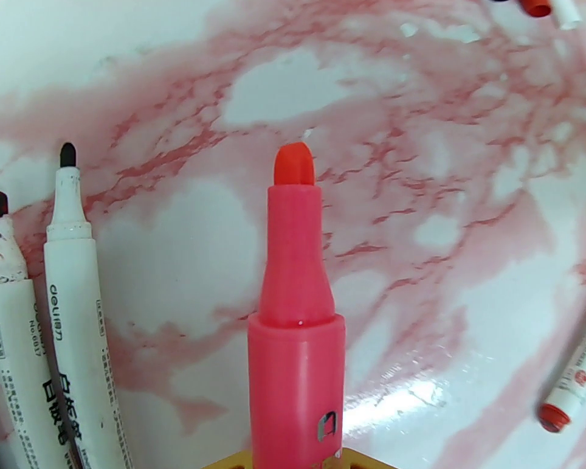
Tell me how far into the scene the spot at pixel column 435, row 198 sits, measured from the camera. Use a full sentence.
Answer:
The distance from the camera to the spot at pixel column 435, row 198 is 13.0 cm.
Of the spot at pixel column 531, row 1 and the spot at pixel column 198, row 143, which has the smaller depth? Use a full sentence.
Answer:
Between the spot at pixel column 531, row 1 and the spot at pixel column 198, row 143, the one that comes first in depth is the spot at pixel column 198, row 143.
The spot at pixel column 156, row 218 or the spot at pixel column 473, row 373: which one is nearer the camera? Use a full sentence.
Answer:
The nearer to the camera, of the spot at pixel column 156, row 218 and the spot at pixel column 473, row 373, is the spot at pixel column 156, row 218.
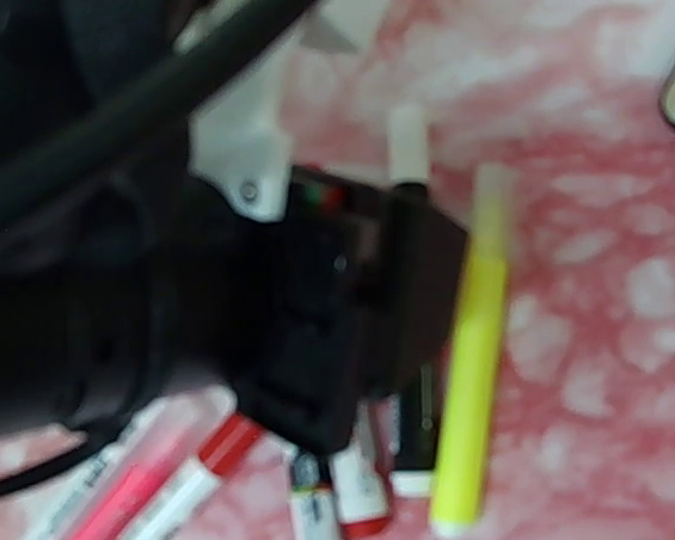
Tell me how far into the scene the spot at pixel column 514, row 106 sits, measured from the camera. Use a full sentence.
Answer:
The distance from the camera to the spot at pixel column 514, row 106 is 29.7 cm.
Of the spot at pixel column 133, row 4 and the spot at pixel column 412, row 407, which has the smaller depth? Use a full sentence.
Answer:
Between the spot at pixel column 133, row 4 and the spot at pixel column 412, row 407, the one that comes first in depth is the spot at pixel column 133, row 4.
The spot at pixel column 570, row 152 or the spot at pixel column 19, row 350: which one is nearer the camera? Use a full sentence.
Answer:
The nearer to the camera, of the spot at pixel column 570, row 152 and the spot at pixel column 19, row 350, is the spot at pixel column 19, row 350.
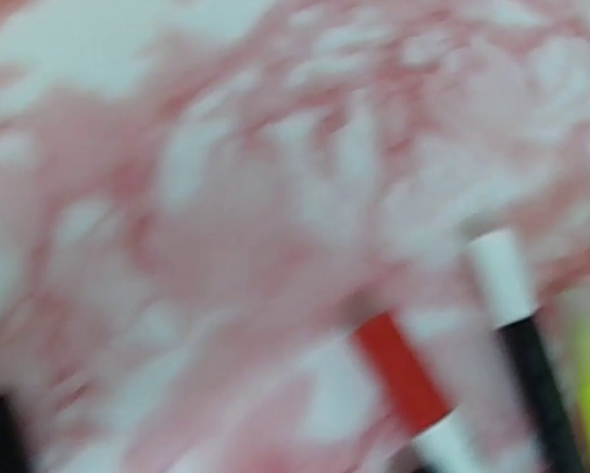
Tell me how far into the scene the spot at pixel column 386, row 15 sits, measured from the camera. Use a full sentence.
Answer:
The distance from the camera to the spot at pixel column 386, row 15 is 28.2 cm.
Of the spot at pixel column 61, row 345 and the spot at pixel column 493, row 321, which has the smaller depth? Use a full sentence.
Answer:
Between the spot at pixel column 61, row 345 and the spot at pixel column 493, row 321, the one that comes first in depth is the spot at pixel column 61, row 345.
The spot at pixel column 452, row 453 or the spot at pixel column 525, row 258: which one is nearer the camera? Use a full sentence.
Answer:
The nearer to the camera, of the spot at pixel column 452, row 453 and the spot at pixel column 525, row 258, is the spot at pixel column 452, row 453.
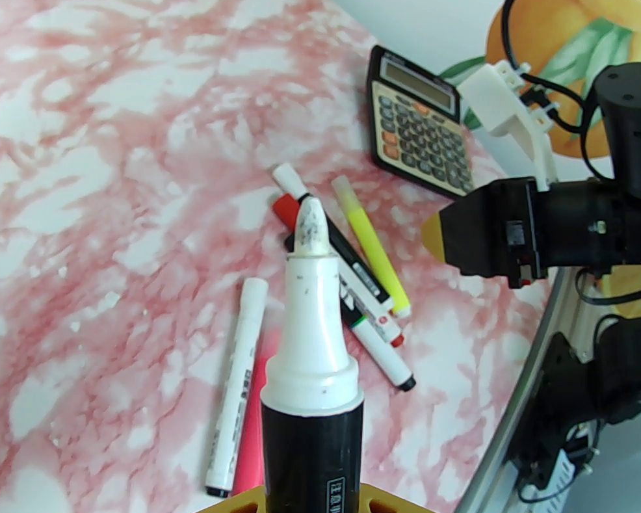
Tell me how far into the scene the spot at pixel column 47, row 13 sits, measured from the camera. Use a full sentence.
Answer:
The distance from the camera to the spot at pixel column 47, row 13 is 32.7 cm.
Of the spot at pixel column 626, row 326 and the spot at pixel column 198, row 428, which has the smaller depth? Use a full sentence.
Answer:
Between the spot at pixel column 626, row 326 and the spot at pixel column 198, row 428, the one that comes first in depth is the spot at pixel column 198, row 428.
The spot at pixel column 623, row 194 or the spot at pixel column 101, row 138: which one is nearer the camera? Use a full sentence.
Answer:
The nearer to the camera, of the spot at pixel column 623, row 194 and the spot at pixel column 101, row 138, is the spot at pixel column 623, row 194.
